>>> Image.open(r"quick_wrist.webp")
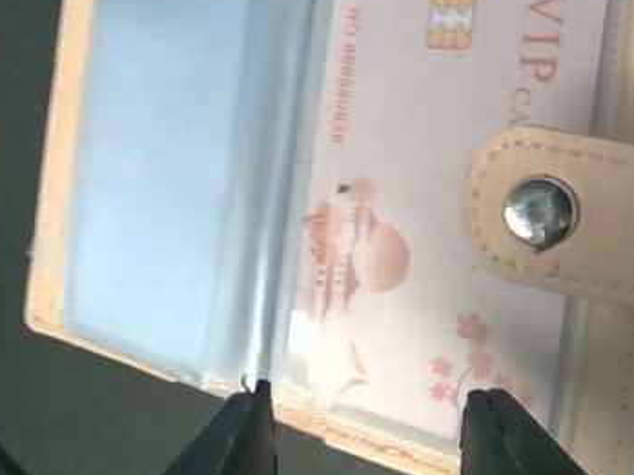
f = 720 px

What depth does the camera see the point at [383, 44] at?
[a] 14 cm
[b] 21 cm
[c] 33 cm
a
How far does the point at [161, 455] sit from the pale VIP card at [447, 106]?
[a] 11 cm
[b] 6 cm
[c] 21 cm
a
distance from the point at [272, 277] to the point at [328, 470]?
4 cm
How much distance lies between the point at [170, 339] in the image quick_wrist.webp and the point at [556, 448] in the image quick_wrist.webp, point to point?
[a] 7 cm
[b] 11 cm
b
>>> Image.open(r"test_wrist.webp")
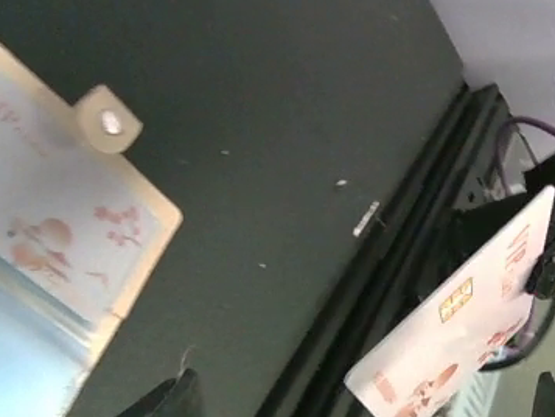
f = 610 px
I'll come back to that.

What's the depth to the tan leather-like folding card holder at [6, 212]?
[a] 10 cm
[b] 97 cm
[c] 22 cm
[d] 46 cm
c
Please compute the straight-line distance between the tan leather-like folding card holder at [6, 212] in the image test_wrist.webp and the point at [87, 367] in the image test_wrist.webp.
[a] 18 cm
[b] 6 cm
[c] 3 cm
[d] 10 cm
b
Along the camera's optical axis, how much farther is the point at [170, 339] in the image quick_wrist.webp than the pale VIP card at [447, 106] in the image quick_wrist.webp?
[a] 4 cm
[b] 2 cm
a
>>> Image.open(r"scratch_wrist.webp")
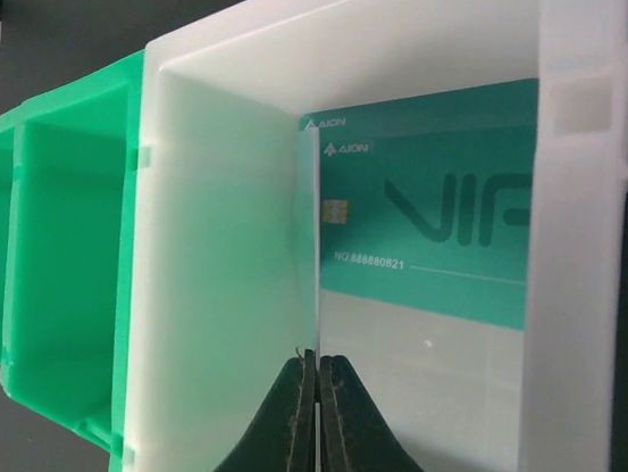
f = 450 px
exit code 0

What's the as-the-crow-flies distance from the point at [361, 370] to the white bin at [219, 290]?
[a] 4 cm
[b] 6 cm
b
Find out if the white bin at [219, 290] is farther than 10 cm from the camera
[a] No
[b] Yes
b
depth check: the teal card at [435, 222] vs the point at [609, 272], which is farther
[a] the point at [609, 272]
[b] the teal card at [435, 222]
b
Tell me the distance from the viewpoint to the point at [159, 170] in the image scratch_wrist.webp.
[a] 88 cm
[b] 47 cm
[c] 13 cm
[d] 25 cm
c
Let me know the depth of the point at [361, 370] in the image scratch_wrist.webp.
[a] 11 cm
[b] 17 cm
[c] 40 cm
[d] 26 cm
b
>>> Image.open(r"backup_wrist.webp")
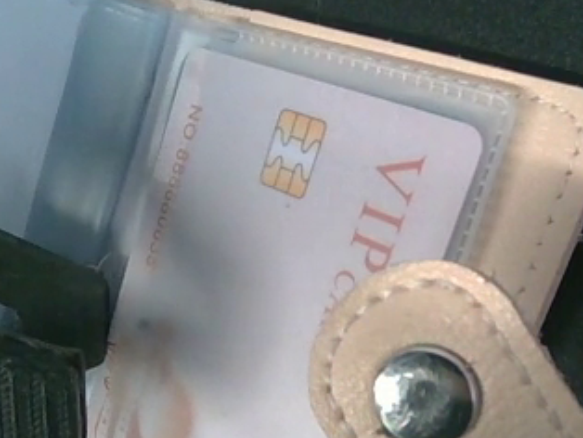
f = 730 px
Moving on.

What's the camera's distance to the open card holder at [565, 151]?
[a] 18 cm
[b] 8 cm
b
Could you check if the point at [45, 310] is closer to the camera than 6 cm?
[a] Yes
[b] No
b
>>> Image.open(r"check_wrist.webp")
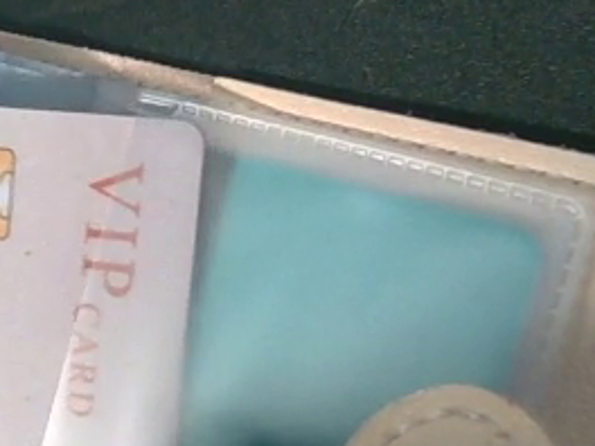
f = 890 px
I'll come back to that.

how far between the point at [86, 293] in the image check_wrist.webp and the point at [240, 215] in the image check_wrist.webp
2 cm
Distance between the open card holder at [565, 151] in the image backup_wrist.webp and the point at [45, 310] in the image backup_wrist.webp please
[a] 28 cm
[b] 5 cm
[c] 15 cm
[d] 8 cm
d
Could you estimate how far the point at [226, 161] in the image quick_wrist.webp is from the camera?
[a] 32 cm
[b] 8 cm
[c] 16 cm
c
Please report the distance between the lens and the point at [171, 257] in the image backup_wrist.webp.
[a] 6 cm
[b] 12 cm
b
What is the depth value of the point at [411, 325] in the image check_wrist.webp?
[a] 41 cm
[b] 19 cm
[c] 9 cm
c
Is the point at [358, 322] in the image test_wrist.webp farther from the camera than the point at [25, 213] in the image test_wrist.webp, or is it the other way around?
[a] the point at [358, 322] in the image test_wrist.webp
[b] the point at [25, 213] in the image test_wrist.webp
a
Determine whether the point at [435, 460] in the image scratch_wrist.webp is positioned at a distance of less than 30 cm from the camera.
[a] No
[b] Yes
b
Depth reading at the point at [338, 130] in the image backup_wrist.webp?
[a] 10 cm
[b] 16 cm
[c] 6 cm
a
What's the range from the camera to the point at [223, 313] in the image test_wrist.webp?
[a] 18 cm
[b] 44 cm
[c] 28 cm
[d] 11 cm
c
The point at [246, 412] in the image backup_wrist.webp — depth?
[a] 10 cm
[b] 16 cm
a
